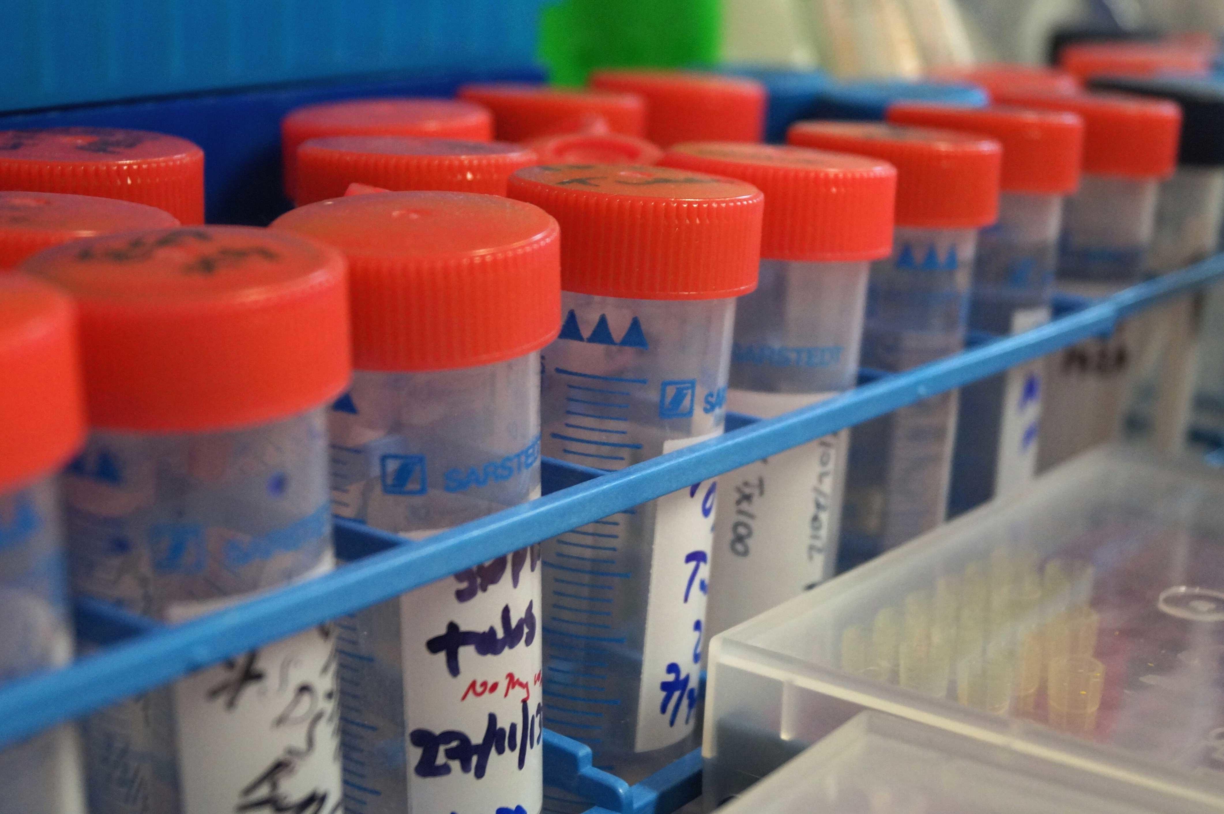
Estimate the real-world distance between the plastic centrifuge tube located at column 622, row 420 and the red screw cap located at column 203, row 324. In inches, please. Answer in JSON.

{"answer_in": 3.2}

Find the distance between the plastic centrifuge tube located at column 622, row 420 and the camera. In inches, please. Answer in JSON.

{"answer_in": 11.1}

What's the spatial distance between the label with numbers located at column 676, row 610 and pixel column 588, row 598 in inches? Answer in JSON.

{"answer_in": 0.5}

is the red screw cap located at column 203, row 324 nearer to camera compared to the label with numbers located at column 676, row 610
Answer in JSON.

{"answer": true}

